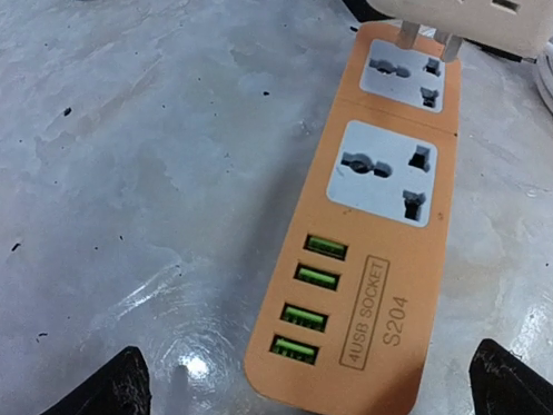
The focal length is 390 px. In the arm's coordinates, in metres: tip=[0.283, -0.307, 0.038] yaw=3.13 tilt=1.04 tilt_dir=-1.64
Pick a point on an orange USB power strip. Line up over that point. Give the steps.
Orange USB power strip: at (338, 346)
Where the gripper would land: (308, 368)
Offset right in the image: about 0.009 m
Offset up in the image: about 0.006 m
Image right, in the arm's axes = (cos(yaw), sin(yaw)) = (cos(3.13), sin(3.13)) = (-1.000, 0.012)
Image up, in the arm's axes = (-sin(yaw), cos(yaw)) = (-0.012, -1.000)
Move = offset right * image right + offset up * image up = 0.009 * (-1.000, 0.012) + 0.006 * (-0.012, -1.000) = (-0.009, -0.006) m
New position = tip + move = (0.283, -0.307) + (-0.009, -0.006) = (0.274, -0.313) m
Distance to move = sqrt((-0.009)^2 + (-0.006)^2) = 0.011 m
Lined up to begin with (within 0.02 m)? 0.011 < 0.02, so yes
